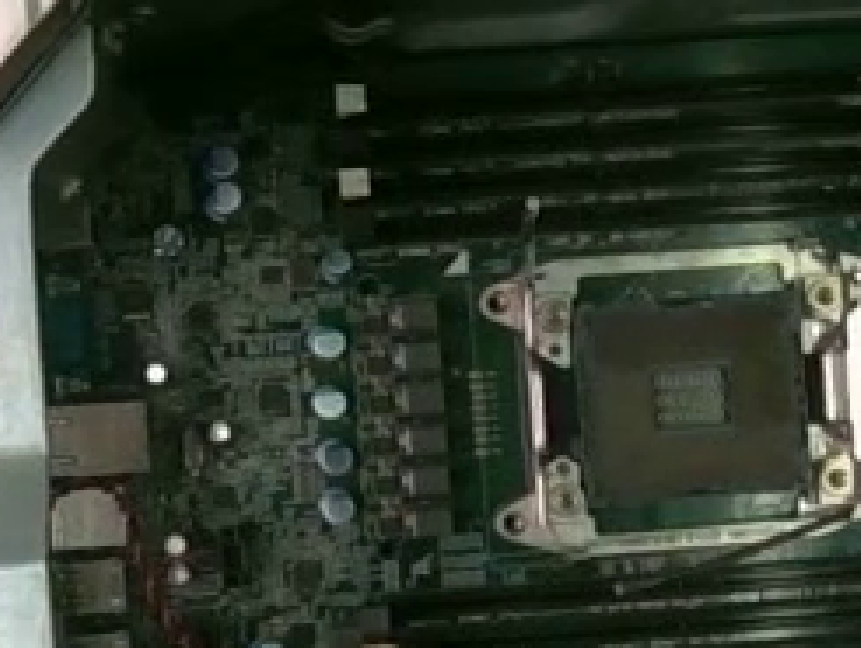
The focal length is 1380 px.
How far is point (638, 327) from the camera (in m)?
0.347
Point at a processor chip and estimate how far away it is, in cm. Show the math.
Position in the image: (691, 387)
Edges: (578, 404), (801, 392)
Size in pixels = sqrt((801 - 578)^2 + (404 - 392)^2) = 223 px
True size: about 5.7 cm
Distance from the camera = focal length * true size / size in pixels = 1380 * 5.7 / 223 = 35.3 cm
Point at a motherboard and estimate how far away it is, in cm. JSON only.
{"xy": [642, 485], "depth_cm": 34.8}
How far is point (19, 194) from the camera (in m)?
0.214
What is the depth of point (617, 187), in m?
0.347
